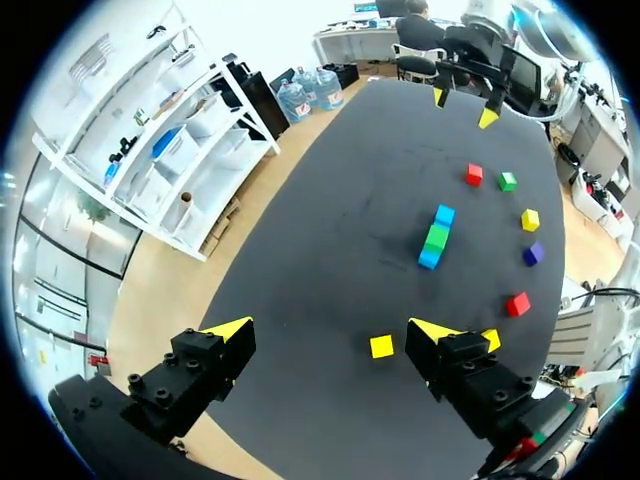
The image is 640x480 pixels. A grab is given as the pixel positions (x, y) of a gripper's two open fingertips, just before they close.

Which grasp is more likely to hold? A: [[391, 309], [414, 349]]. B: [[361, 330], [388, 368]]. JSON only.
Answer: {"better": "B", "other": "misses"}

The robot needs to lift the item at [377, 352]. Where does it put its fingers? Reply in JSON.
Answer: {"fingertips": [[366, 347], [398, 343]]}

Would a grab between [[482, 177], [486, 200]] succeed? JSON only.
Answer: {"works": false, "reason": "finger_hits_object"}

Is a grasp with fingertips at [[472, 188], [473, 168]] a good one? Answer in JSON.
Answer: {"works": true}

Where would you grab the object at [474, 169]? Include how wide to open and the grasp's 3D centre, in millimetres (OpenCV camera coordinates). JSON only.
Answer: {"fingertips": [[461, 174], [483, 181]], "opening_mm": 53, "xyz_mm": [300, -139, 352]}

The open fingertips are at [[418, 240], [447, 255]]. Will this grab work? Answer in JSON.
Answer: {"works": true}

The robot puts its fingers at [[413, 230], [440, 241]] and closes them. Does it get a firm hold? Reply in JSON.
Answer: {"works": false, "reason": "finger_hits_object"}

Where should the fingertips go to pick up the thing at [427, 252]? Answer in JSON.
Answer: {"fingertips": [[418, 242], [446, 254]]}

